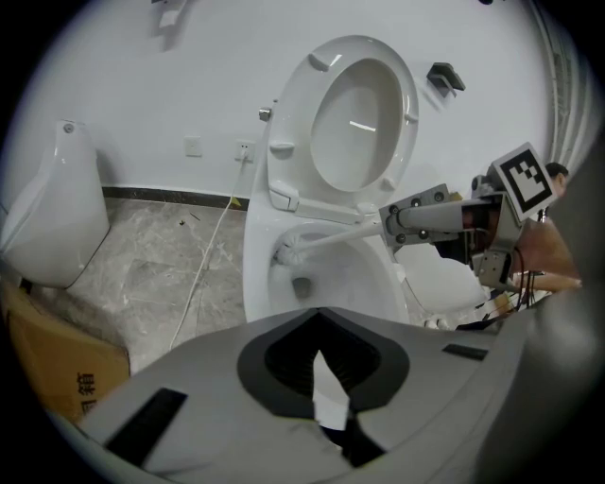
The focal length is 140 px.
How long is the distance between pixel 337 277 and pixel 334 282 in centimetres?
2.1

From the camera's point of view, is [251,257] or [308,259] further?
[308,259]

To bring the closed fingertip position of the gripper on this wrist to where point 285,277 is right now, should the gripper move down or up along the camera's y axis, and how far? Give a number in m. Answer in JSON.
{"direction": "down", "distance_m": 0.069}

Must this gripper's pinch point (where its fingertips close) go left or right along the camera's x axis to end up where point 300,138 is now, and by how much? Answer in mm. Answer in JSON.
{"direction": "left", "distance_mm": 34}

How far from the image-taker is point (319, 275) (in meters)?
0.49

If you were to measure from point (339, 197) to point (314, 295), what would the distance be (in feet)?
1.11

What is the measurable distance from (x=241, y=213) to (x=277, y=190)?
60.6 centimetres

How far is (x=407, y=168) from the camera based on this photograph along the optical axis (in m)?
0.71

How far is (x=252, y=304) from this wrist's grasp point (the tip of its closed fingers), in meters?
0.13

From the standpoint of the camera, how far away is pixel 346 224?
39.2cm

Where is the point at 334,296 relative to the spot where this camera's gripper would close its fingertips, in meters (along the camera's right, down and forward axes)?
(0.060, 0.138, 0.332)

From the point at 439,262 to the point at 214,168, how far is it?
1.35 m

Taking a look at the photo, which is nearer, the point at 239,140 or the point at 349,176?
the point at 349,176

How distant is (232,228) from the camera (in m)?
0.70

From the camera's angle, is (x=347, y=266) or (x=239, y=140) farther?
(x=239, y=140)

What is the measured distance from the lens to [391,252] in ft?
3.45

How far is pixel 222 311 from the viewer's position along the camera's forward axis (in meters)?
0.46

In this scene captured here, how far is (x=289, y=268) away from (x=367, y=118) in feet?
1.57

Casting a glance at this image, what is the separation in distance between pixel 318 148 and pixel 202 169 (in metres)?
0.63

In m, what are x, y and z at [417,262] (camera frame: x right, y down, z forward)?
(0.711, 0.168, 0.841)

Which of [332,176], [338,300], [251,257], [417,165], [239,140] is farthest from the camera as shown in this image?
[417,165]

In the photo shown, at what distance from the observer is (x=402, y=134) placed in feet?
0.87

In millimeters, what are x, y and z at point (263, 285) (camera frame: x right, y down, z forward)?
(-79, 75, 211)

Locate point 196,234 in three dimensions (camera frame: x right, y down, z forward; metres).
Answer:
(-0.591, -0.015, 0.598)

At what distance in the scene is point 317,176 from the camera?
0.29 m

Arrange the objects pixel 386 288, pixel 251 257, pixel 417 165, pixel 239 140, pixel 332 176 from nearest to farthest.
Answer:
pixel 251 257 < pixel 386 288 < pixel 332 176 < pixel 239 140 < pixel 417 165

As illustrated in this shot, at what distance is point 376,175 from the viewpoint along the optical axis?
0.33 metres
